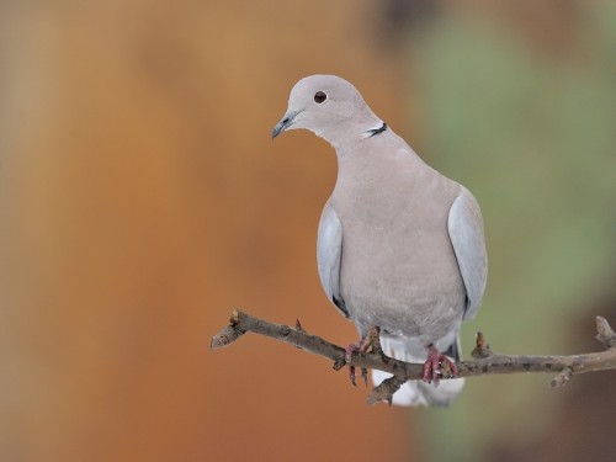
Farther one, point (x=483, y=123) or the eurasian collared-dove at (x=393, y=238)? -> point (x=483, y=123)
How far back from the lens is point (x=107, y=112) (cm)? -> approx. 116.2 centimeters
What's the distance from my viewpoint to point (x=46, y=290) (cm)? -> approx. 115.0 centimeters
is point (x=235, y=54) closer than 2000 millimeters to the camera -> yes
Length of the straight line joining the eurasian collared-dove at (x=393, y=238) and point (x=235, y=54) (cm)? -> approx. 32.6 centimeters
